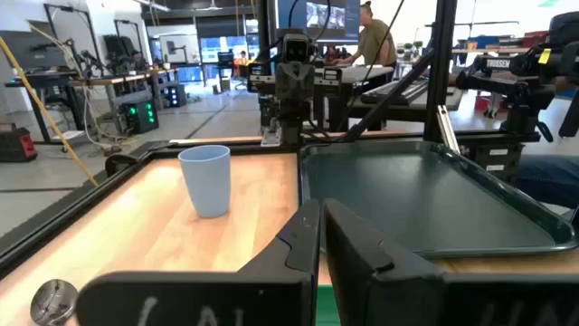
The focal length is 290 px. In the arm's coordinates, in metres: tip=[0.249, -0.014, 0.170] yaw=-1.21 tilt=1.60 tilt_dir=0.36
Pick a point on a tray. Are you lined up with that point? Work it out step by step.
Tray: at (450, 212)
Going straight down, the gripper lands: below the picture
Error right in the picture ≈ 0.230 m
Error up in the picture ≈ 0.313 m
Picture right, in the arm's axes = (cos(yaw), sin(yaw)) = (cos(-1.21), sin(-1.21)) = (0.353, -0.936)
Picture up, in the arm's axes = (-sin(yaw), cos(yaw)) = (0.936, 0.353)
Move = error right × picture right + error up × picture up = 0.230 × (0.353, -0.936) + 0.313 × (0.936, 0.353) = (0.374, -0.105) m
Target = tip + move = (0.249, -0.014) + (0.374, -0.105) = (0.623, -0.119) m
Length of the move = √(0.374² + (-0.105)²) = 0.388 m
Lined up (within 0.02 m)? 0.388 ≥ 0.02, so no
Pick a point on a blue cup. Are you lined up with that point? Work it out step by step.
Blue cup: at (208, 194)
Going straight down, the gripper lands: below the picture
Error right in the picture ≈ -0.147 m
Error up in the picture ≈ 0.323 m
Picture right, in the arm's axes = (cos(yaw), sin(yaw)) = (cos(-1.21), sin(-1.21)) = (0.353, -0.936)
Picture up, in the arm's axes = (-sin(yaw), cos(yaw)) = (0.936, 0.353)
Move = error right × picture right + error up × picture up = -0.147 × (0.353, -0.936) + 0.323 × (0.936, 0.353) = (0.250, 0.252) m
Target = tip + move = (0.249, -0.014) + (0.250, 0.252) = (0.499, 0.238) m
Length of the move = √(0.250² + 0.252²) = 0.355 m
Lined up (within 0.02 m)? 0.355 ≥ 0.02, so no
